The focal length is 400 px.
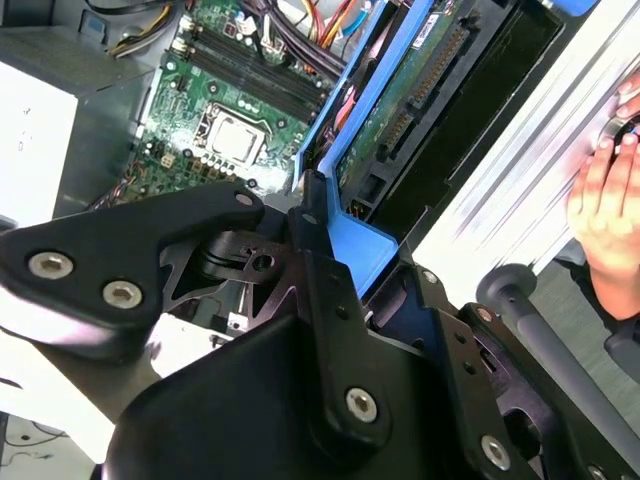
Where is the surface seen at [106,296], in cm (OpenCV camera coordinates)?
(-3.5, 1.0, 6.6)

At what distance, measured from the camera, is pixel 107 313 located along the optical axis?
0.207 feet

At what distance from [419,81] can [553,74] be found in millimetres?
378

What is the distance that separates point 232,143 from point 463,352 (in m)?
0.37

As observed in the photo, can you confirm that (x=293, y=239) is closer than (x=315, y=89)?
Yes

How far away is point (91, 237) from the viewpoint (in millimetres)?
74

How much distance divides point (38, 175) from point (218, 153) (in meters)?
0.17

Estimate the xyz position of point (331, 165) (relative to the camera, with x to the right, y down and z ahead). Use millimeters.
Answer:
(5, -29, 161)

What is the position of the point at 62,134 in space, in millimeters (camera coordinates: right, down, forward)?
(-177, -71, 270)

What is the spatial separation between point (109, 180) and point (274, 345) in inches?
15.61

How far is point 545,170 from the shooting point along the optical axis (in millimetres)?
462

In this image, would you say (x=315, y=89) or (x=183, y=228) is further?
(x=315, y=89)

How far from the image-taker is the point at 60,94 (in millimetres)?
257

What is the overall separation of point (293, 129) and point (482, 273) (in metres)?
0.32

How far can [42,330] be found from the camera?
0.06 metres

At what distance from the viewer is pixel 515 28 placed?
0.11 meters

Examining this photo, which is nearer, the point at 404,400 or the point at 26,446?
the point at 404,400

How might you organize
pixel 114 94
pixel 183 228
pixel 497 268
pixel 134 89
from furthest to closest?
pixel 497 268 > pixel 134 89 > pixel 114 94 > pixel 183 228

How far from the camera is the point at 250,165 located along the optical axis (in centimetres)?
42.6

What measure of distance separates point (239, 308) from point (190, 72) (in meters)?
0.24

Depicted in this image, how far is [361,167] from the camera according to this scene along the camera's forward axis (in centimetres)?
13.9

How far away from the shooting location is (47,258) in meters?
0.07

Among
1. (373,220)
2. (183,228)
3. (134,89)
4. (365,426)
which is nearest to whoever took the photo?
(365,426)
